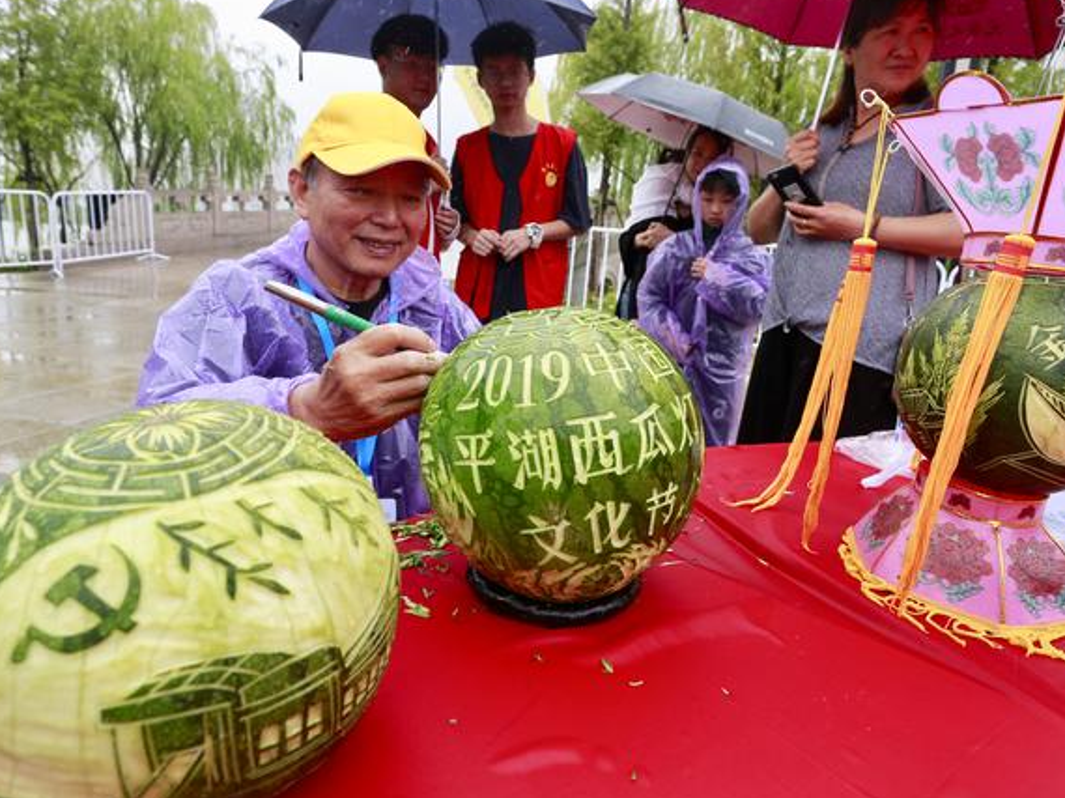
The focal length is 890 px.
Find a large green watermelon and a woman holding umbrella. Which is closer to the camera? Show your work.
Large green watermelon: at (559, 451), depth ≈ 86.1 cm
Woman holding umbrella: at (839, 219), depth ≈ 164.1 cm
Comparison: 86.1 < 164.1
Closer to the camera: large green watermelon
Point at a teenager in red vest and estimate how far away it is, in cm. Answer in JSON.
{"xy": [516, 187], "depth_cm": 251.9}
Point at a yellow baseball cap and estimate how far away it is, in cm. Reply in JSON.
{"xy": [367, 137], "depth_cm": 121.8}
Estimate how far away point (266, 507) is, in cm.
69.3
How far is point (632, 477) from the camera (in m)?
0.88
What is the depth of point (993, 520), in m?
1.05
